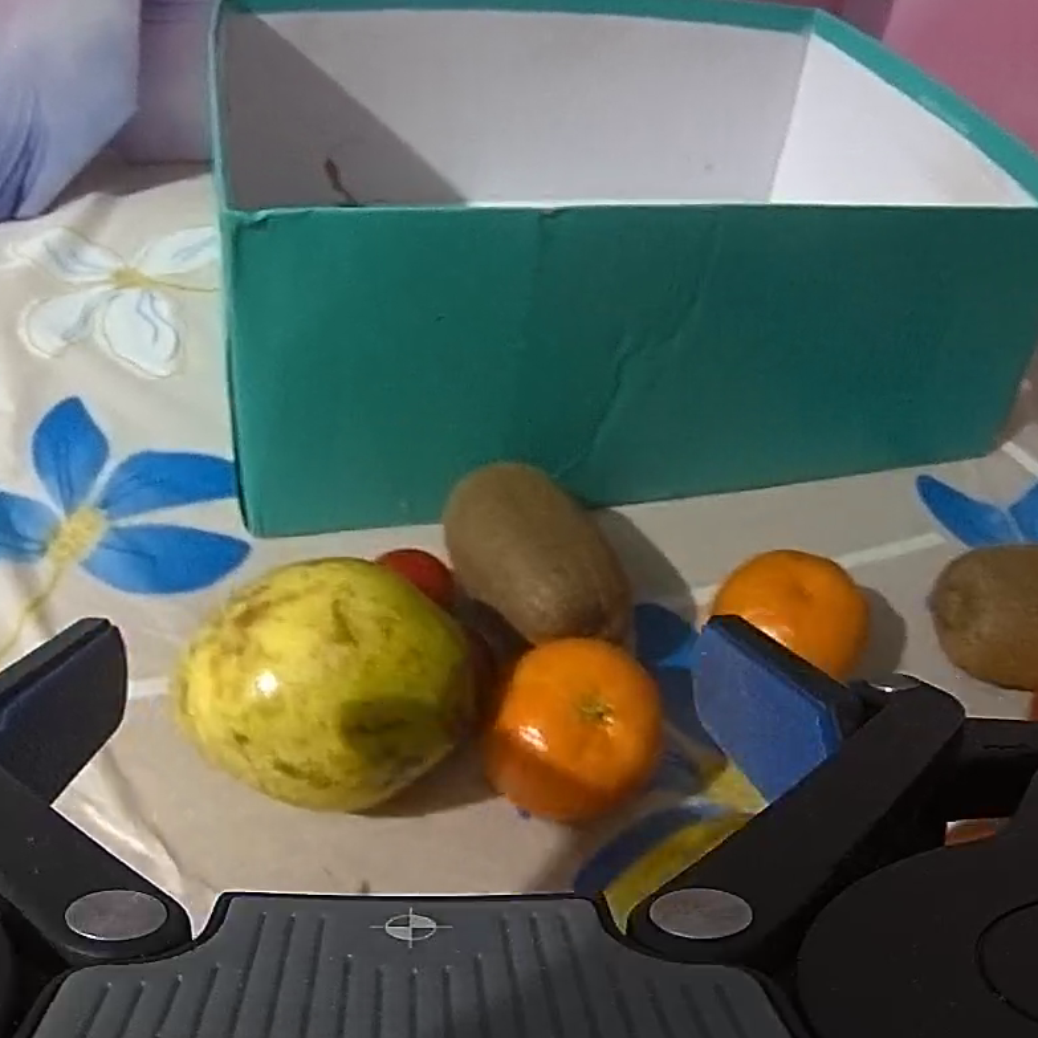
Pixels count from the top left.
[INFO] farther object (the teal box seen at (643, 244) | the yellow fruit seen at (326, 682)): the teal box
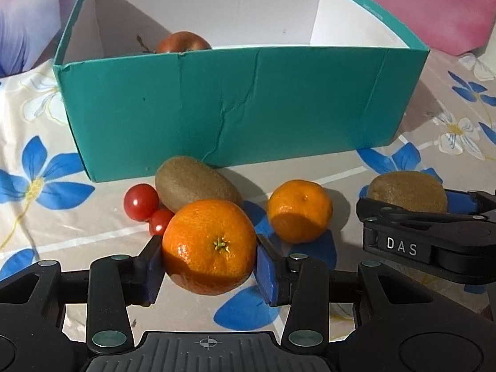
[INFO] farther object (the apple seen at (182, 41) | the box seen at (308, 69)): the apple
